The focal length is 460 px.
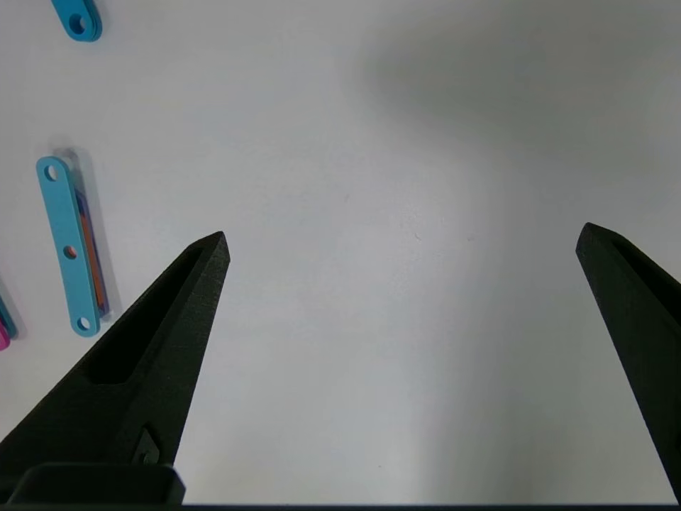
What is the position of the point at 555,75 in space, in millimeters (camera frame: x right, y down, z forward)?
(104, -87, 217)

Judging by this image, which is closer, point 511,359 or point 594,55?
point 594,55

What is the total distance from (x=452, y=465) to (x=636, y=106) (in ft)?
0.76

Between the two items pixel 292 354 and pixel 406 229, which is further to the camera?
pixel 292 354

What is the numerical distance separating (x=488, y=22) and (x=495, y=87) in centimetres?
3.0

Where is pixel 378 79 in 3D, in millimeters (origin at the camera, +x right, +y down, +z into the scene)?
(20, -90, 237)

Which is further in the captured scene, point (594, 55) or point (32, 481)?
point (594, 55)

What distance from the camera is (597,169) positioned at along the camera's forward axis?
224 mm

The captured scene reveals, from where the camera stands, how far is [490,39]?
0.719 feet

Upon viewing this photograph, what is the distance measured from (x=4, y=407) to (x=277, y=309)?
25.8cm

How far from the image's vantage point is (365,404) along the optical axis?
0.29 m

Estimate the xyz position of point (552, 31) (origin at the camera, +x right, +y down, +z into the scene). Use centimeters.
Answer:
(10.0, -10.5, 21.2)

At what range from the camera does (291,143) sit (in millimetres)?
258

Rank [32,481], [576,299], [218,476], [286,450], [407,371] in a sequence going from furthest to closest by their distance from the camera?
1. [218,476]
2. [286,450]
3. [407,371]
4. [576,299]
5. [32,481]

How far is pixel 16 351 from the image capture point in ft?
1.17

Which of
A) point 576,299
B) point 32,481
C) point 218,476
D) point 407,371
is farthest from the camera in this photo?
point 218,476

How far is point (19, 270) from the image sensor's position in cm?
33.1

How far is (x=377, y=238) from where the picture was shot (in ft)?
0.86

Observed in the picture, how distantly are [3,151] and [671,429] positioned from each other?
364mm

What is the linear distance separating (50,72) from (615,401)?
378 millimetres

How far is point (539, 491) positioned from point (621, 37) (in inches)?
10.39

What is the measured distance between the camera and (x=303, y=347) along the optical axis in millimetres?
293

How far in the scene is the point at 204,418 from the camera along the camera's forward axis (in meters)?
0.33
